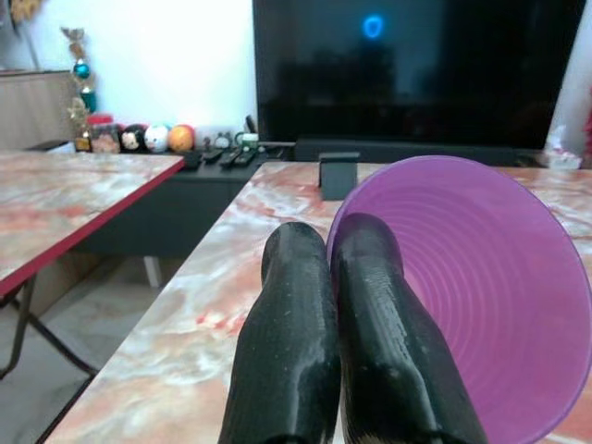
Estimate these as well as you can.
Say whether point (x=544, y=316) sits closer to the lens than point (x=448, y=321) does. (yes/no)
yes
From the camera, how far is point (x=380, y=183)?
approx. 11.6 centimetres
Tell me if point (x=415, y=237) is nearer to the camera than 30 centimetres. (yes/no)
yes
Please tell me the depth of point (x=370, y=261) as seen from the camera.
approx. 7.8 centimetres
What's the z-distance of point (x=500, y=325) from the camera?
approx. 11.9 centimetres
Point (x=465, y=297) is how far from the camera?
approx. 13.3 centimetres
